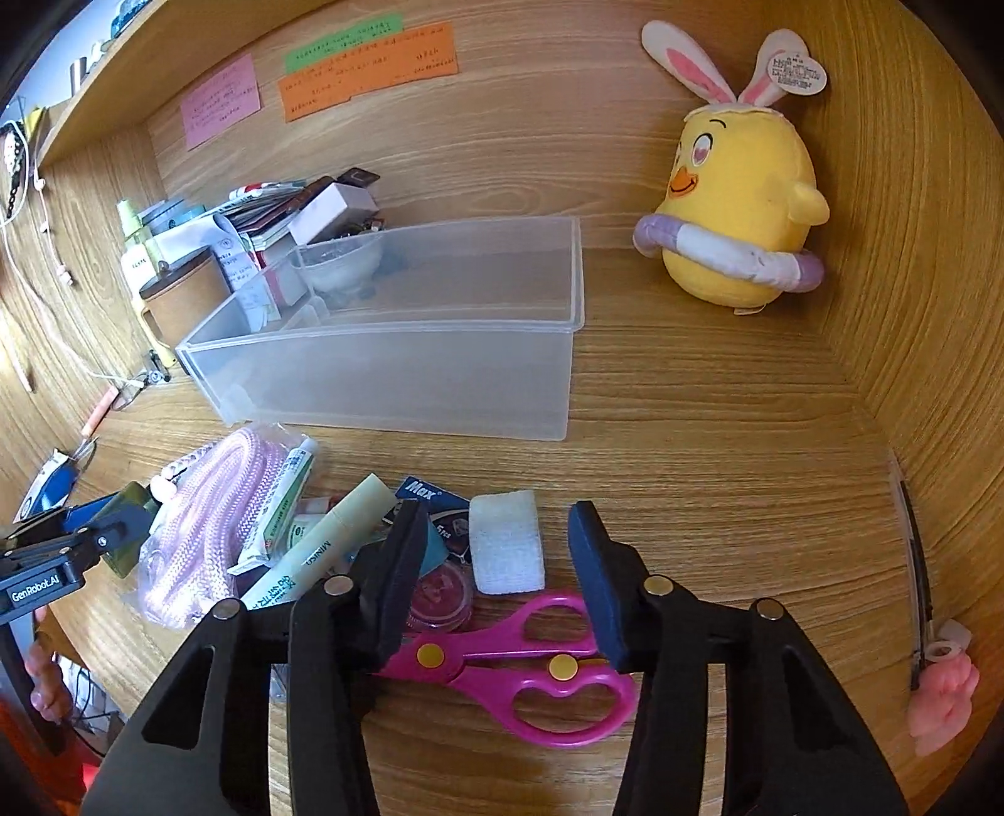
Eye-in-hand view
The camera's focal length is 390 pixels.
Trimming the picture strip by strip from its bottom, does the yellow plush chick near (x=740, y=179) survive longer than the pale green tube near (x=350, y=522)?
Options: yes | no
yes
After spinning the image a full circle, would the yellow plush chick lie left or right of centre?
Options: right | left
right
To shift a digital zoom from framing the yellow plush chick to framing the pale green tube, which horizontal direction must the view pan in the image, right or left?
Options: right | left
left
